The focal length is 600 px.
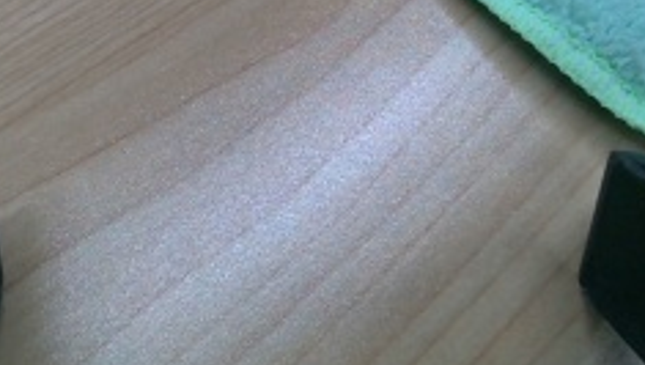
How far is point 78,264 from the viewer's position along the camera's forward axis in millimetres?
92

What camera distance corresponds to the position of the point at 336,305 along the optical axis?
0.10m

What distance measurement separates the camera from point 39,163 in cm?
9.7

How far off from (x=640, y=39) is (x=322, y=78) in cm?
6.3

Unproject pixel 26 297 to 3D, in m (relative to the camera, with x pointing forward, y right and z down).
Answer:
(0.089, -0.047, 0.018)

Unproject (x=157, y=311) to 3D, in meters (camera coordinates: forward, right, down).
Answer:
(0.091, -0.026, 0.020)

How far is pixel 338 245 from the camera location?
0.10 meters

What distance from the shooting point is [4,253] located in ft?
0.30

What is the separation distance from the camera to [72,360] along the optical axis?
8.6 cm

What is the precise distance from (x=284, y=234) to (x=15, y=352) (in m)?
0.05

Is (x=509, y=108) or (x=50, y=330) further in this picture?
(x=509, y=108)

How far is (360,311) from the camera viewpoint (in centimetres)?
9.5

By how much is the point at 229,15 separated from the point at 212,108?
0.02 m

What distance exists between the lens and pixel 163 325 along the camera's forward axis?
9.0 cm

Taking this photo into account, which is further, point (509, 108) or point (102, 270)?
point (509, 108)

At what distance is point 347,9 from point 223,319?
6.4 centimetres

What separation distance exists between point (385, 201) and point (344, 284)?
0.63 inches

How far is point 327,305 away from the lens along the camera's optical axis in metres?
0.10

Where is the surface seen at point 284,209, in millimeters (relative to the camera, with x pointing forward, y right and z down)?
(100, -7, 5)
